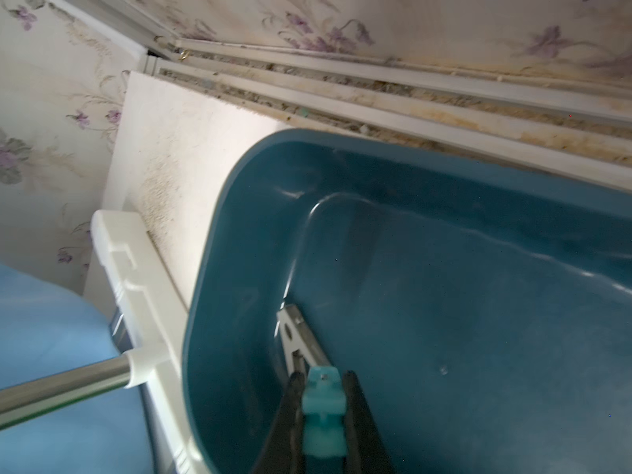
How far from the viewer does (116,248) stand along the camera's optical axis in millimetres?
294

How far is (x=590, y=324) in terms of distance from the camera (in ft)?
0.337

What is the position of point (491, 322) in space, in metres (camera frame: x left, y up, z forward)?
(-0.083, -0.037, 0.122)

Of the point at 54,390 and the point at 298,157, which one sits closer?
the point at 298,157

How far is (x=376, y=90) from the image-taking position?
0.687ft

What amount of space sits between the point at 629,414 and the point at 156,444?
0.379 meters

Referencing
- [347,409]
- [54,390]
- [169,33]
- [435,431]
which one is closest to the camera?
[347,409]

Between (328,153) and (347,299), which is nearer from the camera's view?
(328,153)

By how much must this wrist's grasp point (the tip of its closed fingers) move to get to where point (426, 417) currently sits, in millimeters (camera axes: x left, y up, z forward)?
(-54, -37, 41)

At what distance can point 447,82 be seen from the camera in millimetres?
175

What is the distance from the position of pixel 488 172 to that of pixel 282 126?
0.165 meters

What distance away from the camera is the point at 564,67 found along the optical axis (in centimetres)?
13.3

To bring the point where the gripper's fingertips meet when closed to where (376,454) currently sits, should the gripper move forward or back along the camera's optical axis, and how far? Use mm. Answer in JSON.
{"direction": "back", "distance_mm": 35}

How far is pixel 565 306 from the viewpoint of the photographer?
0.107 metres

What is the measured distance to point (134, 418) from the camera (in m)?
0.281

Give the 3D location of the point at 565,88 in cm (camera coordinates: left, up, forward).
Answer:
(-13.5, 7.5, 13.9)

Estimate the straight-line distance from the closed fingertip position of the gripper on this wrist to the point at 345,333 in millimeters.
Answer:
69

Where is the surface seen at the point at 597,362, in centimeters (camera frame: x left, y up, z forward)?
(-11.2, -4.6, 10.2)

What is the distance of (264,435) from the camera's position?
0.158m

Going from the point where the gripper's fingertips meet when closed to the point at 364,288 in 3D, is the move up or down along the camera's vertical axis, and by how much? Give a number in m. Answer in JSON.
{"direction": "up", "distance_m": 0.022}

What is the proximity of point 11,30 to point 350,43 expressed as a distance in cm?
42.3

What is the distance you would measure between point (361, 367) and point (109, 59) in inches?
20.48

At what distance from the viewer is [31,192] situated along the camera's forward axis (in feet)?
1.332

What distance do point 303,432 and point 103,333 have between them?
0.304 m

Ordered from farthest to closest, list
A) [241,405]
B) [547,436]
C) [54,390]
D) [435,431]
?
[54,390], [241,405], [435,431], [547,436]

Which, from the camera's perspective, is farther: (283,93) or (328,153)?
(283,93)

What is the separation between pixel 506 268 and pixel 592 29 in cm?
10.2
